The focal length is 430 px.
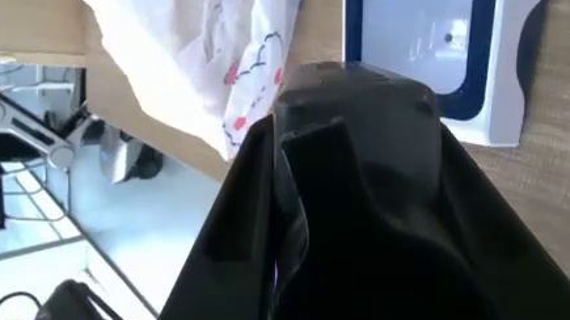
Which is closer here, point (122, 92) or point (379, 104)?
point (379, 104)

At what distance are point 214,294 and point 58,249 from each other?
305.6cm

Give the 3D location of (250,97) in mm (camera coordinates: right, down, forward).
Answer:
(-26, -49, 337)

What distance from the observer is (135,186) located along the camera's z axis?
232.3 cm

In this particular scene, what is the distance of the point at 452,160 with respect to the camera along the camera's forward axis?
0.334ft

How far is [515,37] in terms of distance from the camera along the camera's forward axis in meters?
0.20

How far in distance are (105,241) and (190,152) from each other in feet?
8.09

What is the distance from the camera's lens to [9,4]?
624mm

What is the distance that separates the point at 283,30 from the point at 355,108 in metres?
0.25

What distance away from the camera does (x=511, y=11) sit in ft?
0.63

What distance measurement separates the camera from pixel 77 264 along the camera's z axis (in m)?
2.82

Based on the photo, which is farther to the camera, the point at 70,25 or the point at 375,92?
the point at 70,25

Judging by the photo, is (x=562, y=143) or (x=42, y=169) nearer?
(x=562, y=143)

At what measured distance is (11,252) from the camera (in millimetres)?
2662

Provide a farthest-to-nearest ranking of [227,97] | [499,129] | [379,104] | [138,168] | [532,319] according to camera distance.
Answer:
1. [138,168]
2. [227,97]
3. [499,129]
4. [379,104]
5. [532,319]

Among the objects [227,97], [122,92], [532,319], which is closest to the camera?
[532,319]

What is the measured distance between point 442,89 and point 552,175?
81 millimetres

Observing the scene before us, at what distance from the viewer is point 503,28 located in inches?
7.53

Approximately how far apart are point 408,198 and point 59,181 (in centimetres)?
351.1

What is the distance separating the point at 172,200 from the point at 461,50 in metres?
1.98

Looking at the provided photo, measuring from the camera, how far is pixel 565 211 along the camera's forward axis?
21.8cm

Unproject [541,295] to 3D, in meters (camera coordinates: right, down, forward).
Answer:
(0.044, 0.023, 0.070)

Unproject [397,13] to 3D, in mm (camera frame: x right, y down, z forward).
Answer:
(57, -73, 209)
